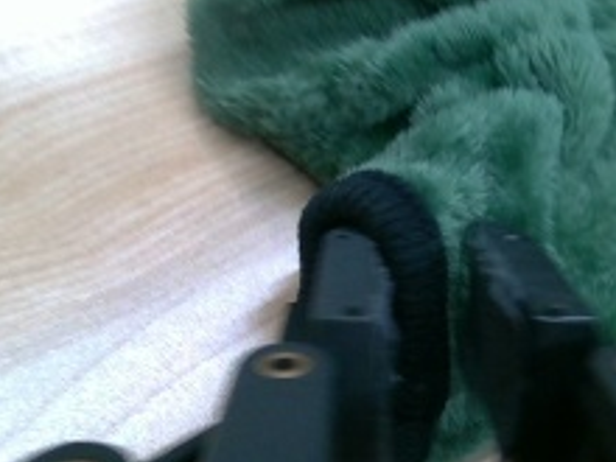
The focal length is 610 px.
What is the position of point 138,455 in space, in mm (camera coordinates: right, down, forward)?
(-28, 37, 102)

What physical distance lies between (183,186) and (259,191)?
0.016 m

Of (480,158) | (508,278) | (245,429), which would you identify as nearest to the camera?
(245,429)

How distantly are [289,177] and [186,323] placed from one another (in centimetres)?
4.1

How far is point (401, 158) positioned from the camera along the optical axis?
105 mm

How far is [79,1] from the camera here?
148 mm

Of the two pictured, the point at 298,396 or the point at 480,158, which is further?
the point at 480,158

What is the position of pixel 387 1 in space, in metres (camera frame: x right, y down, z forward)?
(0.019, -0.054, 0.144)

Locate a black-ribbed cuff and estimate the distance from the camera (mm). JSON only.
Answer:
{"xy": [401, 275], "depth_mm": 91}

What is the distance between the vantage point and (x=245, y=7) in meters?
0.139

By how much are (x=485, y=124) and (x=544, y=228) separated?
2.1 centimetres

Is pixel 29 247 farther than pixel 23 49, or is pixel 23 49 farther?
pixel 23 49

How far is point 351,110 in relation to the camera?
0.122 metres

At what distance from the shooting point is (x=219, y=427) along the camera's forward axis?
6.2 centimetres

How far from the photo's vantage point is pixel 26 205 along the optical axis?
0.394 feet

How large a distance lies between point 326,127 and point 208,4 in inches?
1.58

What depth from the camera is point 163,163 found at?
0.431ft

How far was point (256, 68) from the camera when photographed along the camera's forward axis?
0.467 feet
